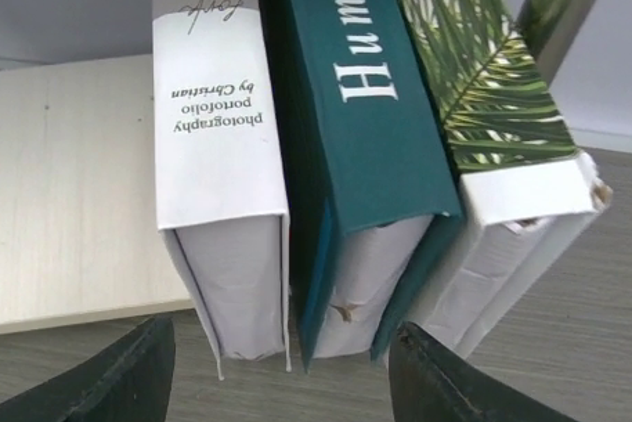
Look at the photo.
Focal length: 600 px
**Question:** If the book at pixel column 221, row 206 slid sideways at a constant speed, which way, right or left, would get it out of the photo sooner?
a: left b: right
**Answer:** a

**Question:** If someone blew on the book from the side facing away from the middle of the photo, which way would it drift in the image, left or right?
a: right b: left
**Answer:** a

